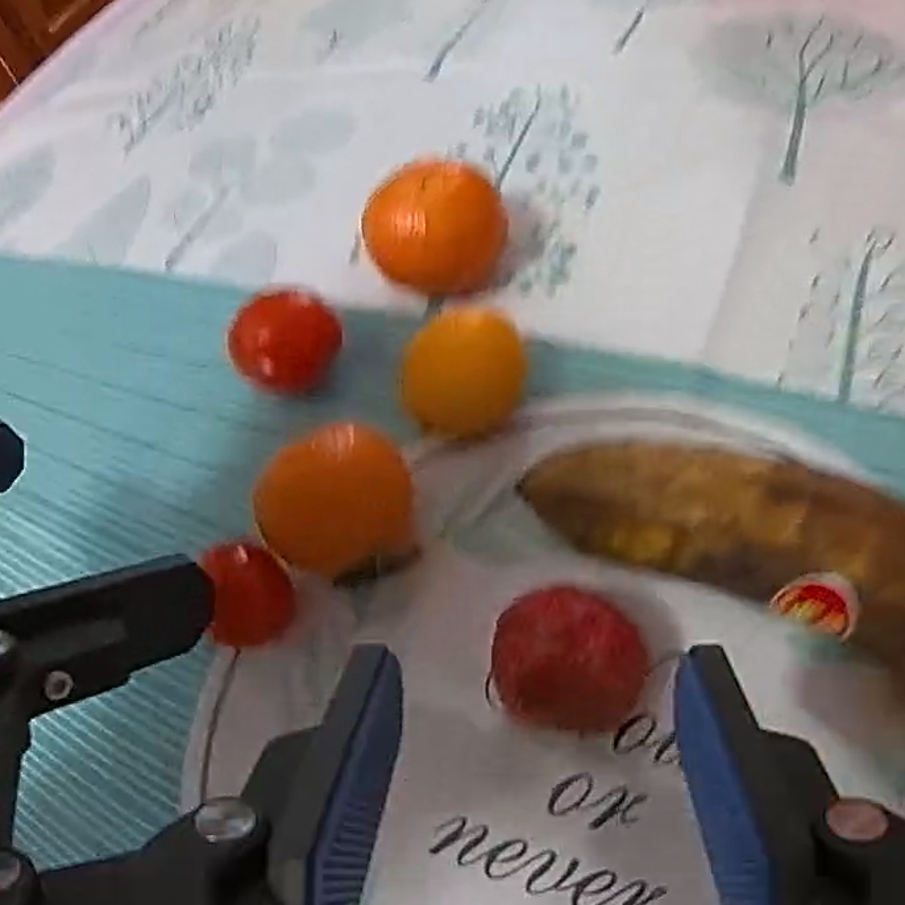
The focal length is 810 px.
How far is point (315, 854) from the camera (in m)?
0.075
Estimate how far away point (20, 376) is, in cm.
28.4
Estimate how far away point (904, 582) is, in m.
0.147
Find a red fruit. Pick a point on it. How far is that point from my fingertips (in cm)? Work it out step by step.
Where the fingertips would meet: pixel (543, 677), depth ≈ 12.9 cm
Red fruit: pixel (568, 658), depth ≈ 16.0 cm
Ahead = object depth - fingertip depth = 16.0 - 12.9 = 3.1 cm
Right of the fingertips ≈ 0.5 cm
Down from the fingertips ≈ 0.5 cm
Straight-line distance = √(ahead² + right² + down²) = √(3.1² + 0.5² + 0.5²) = 3.2 cm
